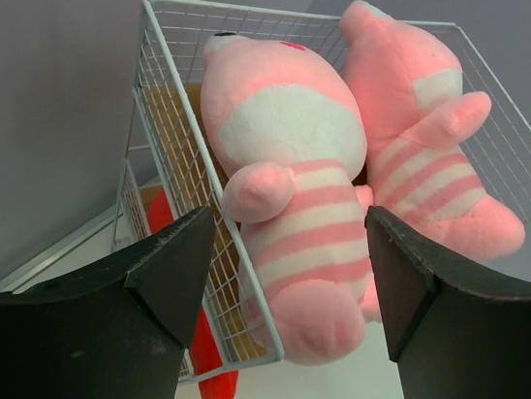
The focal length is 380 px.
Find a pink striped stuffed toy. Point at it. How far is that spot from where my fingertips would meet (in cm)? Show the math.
Where the fingertips would meet: pixel (290, 213), depth ≈ 14.9 cm
Pink striped stuffed toy: pixel (286, 134), depth ≈ 18.3 cm
Forward = object depth - fingertip depth = 18.3 - 14.9 = 3.4 cm
Right of the fingertips ≈ -0.3 cm
Down from the fingertips ≈ -3.4 cm
Distance = sqrt(forward^2 + right^2 + down^2) = sqrt(3.4^2 + (-0.3)^2 + (-3.4)^2) = 4.8 cm
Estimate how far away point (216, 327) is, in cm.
21.4
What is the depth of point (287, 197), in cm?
16.5
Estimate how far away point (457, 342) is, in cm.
6.4
